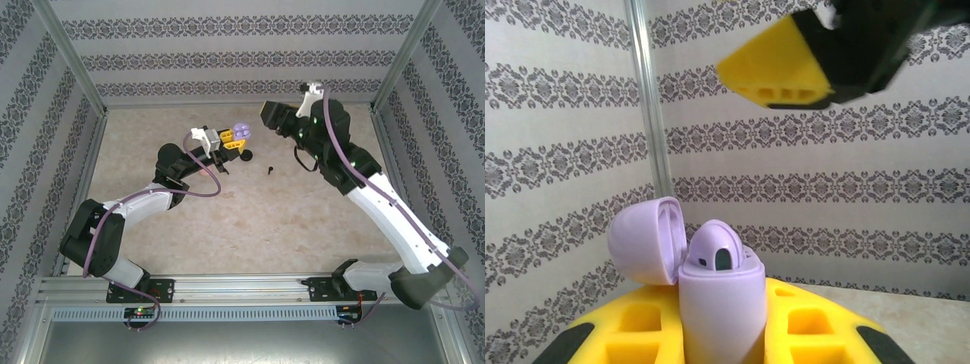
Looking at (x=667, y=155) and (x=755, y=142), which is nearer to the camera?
(x=755, y=142)

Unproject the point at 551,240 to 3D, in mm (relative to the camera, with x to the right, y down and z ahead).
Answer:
(-312, 102, 538)

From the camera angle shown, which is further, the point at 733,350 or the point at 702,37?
the point at 702,37

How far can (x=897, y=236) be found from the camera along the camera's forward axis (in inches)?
24.81

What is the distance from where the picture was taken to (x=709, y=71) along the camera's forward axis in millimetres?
707

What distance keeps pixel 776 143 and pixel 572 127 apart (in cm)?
43.2

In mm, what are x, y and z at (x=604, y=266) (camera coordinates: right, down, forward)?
(-259, 178, 651)

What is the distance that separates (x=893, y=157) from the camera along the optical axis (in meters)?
0.597

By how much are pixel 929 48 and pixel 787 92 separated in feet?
1.728

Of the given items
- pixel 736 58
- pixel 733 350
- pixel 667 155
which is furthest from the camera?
pixel 667 155

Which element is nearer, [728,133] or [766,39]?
[766,39]

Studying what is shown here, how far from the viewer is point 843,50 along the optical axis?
0.562ft

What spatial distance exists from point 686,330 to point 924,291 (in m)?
0.747

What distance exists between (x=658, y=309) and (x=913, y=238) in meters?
0.693

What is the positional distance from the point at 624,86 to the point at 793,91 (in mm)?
637

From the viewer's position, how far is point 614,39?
690mm

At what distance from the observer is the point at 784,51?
172 mm

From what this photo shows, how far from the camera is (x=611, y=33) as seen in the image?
2.231 feet

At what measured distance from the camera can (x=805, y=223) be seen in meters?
0.705

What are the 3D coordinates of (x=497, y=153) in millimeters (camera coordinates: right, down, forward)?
(-352, -50, 461)

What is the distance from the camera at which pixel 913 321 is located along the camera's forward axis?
1.677 ft

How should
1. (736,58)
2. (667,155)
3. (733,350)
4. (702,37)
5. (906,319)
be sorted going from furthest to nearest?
1. (667,155)
2. (702,37)
3. (906,319)
4. (736,58)
5. (733,350)

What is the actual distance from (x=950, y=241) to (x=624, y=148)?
73.2cm
